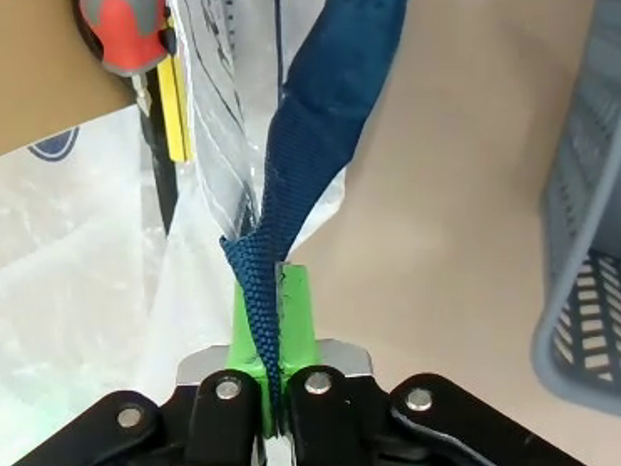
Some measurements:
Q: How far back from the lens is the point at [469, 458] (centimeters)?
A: Its depth is about 9.3 cm.
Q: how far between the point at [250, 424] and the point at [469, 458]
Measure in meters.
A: approx 0.037 m
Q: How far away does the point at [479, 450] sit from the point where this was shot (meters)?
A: It's about 0.092 m away.
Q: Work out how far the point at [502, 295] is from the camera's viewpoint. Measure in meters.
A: It's 0.333 m away.
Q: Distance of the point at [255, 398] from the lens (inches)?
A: Somewhere near 4.3 in.
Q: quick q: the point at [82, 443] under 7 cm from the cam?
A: No
